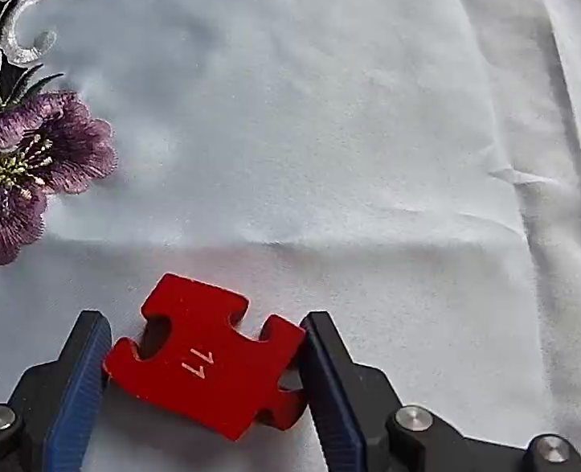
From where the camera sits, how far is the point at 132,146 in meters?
0.139

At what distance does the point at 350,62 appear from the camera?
16.3cm

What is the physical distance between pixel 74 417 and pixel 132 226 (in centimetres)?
6.2

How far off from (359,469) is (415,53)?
144mm

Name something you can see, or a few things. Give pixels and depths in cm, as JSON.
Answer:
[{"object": "white embroidered tablecloth", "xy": [334, 71], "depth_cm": 16.0}]

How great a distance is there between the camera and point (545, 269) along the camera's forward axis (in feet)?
0.496

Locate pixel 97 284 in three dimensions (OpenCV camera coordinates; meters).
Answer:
(-0.051, 0.014, 0.125)

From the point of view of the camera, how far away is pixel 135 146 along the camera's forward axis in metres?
0.140

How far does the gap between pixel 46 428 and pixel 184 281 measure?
52mm

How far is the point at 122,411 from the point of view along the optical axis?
11.6 centimetres

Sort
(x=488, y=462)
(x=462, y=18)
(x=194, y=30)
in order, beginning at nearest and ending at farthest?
(x=488, y=462) < (x=194, y=30) < (x=462, y=18)

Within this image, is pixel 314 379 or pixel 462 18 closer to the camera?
pixel 314 379

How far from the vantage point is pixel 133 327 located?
0.123 metres

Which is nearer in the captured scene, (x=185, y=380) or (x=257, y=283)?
(x=185, y=380)

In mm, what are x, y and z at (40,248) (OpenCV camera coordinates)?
(-69, 4, 124)

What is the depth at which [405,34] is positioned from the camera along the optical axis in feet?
0.562

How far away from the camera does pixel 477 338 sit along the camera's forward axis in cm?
14.0

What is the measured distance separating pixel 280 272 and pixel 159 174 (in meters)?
0.044
